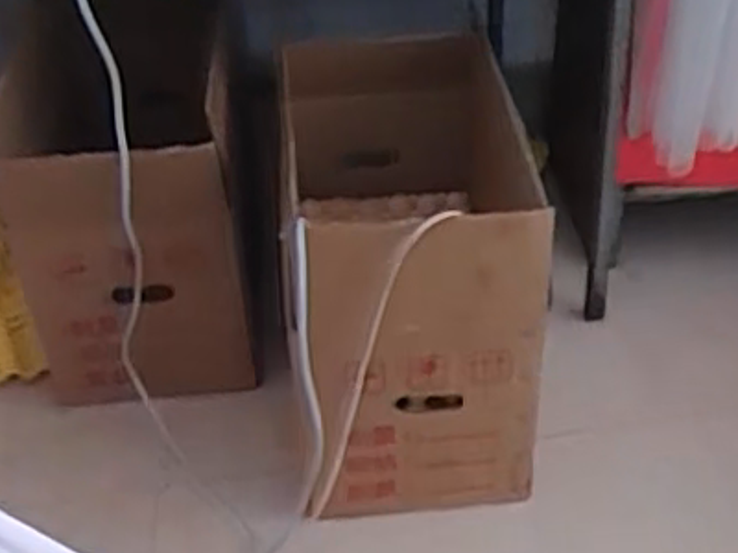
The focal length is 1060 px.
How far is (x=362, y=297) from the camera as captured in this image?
1241mm

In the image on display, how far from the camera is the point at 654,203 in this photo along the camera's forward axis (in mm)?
1864

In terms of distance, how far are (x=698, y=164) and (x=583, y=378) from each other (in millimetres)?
391

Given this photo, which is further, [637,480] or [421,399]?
[637,480]

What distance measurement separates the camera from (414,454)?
1403 millimetres

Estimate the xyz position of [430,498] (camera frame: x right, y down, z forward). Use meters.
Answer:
(0.086, 0.309, 1.470)

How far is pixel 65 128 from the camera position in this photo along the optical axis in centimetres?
138.1

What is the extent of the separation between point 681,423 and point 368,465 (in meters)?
0.53

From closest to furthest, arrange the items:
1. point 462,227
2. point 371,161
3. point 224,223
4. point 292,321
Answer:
1. point 462,227
2. point 292,321
3. point 224,223
4. point 371,161

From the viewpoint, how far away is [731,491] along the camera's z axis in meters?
1.66

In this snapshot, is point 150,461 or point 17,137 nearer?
point 17,137

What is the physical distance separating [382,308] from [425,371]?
0.11 meters

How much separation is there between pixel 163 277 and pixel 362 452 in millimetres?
443

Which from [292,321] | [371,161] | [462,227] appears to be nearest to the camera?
[462,227]

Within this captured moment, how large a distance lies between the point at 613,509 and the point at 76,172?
3.140 feet

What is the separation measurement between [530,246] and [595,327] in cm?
66.9

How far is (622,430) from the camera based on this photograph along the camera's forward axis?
1632 mm

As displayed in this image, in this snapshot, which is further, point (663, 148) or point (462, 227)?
point (663, 148)

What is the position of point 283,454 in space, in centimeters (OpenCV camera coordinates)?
(-12.3, 25.5, 152.4)

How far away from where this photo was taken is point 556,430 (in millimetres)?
1634

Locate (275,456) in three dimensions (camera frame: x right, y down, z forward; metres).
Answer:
(-0.133, 0.258, 1.526)

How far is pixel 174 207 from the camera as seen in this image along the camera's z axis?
1.53m

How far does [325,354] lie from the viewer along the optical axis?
1.31 m
